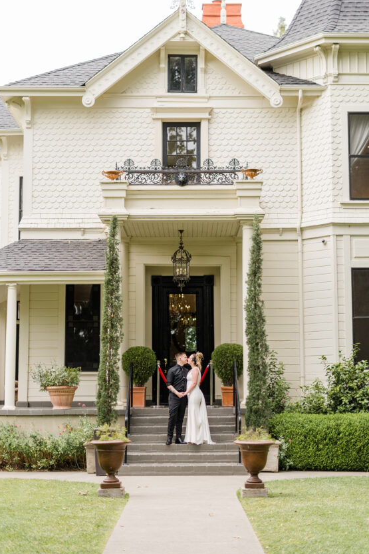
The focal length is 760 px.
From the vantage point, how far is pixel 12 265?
16.4 meters

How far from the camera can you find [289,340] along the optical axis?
17.1 m

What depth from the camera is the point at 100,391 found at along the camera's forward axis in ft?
47.1

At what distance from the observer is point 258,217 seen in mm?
15324

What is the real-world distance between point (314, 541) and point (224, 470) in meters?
6.02

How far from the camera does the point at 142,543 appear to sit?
7923 mm

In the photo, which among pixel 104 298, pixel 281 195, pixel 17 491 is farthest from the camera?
pixel 281 195

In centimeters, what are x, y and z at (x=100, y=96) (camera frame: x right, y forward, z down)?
(-197, 1772, -419)

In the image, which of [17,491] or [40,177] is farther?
[40,177]

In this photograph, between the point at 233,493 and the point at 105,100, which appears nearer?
the point at 233,493

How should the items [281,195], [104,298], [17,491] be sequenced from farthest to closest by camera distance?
[281,195] → [104,298] → [17,491]

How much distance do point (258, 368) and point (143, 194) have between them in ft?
14.0

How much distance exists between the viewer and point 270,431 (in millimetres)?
14743

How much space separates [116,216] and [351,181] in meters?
5.29

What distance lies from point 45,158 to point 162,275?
387cm

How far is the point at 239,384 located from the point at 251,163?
5.04 metres

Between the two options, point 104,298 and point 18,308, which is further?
point 18,308

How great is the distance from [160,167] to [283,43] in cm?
442

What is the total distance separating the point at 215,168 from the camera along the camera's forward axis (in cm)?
1633

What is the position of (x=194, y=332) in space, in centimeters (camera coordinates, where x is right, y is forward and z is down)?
(24, 1812, 130)

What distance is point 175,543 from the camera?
796cm

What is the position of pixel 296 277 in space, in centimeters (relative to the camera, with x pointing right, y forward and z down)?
(253, 1725, 1)

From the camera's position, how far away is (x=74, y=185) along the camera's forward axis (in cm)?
1771
